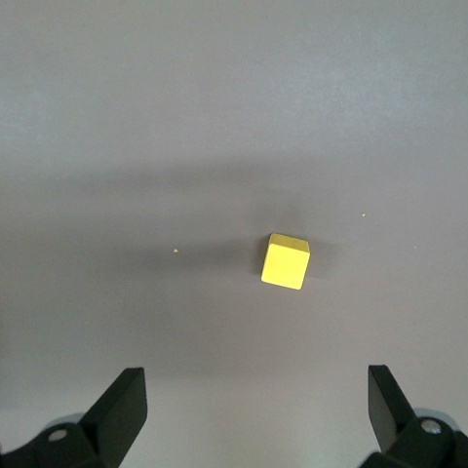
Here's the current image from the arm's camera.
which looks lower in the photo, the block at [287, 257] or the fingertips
the fingertips
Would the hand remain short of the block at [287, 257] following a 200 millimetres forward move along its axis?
yep
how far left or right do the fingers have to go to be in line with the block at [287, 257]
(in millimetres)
20 to the right
